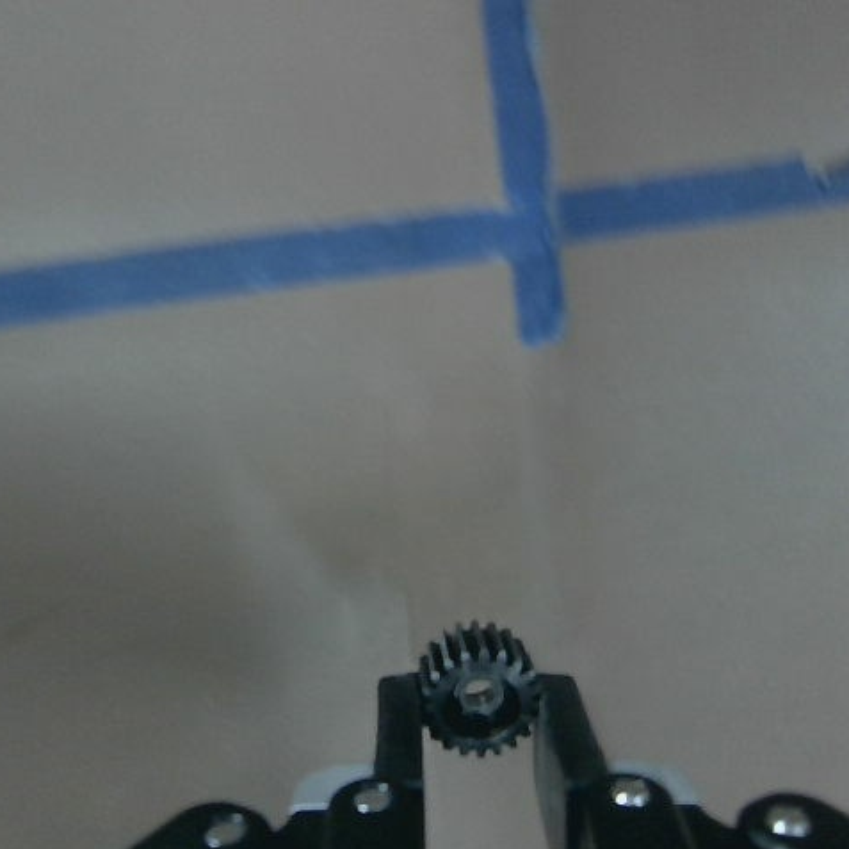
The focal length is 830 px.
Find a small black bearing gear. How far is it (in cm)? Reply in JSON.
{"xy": [476, 675], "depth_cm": 14.3}
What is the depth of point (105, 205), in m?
0.148
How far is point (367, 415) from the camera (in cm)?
16.3
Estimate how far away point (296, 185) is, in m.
0.151
